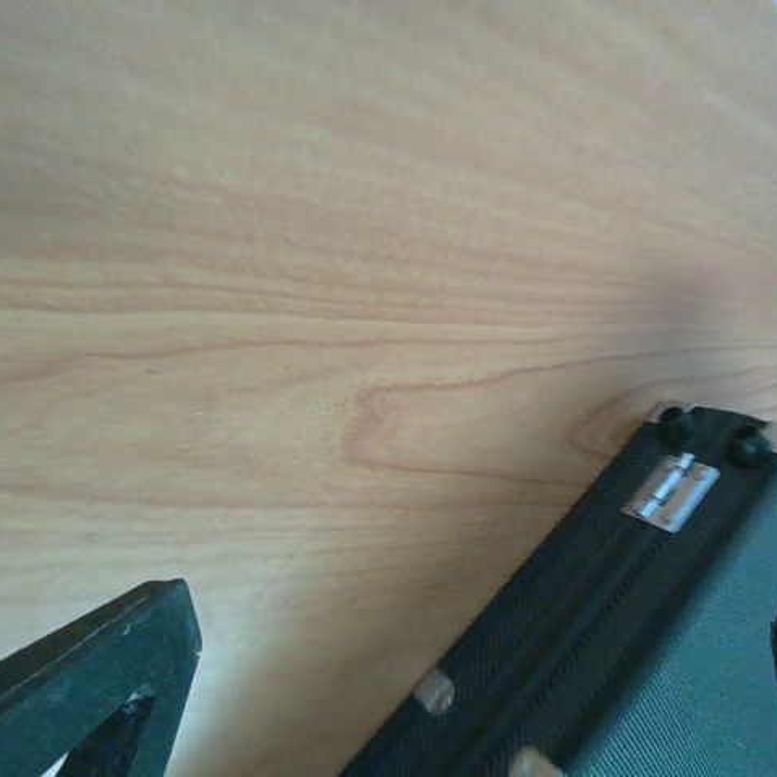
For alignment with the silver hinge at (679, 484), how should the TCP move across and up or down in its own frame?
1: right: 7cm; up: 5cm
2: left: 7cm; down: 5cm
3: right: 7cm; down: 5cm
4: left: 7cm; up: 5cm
3
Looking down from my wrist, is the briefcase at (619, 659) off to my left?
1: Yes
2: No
2
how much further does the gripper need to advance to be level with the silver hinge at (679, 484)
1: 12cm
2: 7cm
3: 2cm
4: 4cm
1
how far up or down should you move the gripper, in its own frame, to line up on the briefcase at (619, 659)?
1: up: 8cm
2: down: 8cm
2
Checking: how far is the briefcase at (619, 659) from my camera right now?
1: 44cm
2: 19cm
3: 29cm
2
